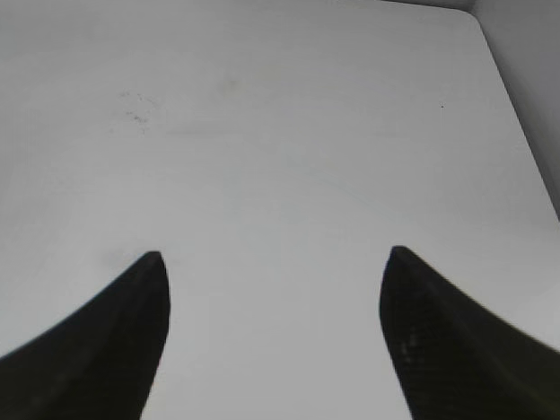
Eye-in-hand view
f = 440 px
The camera is separated from pixel (x=486, y=262) by 37.4 cm.
The estimated depth of pixel (x=297, y=407) from the camera is 29.6 cm.
Along the camera's viewing axis, pixel (x=370, y=336) is 32.9 cm out.
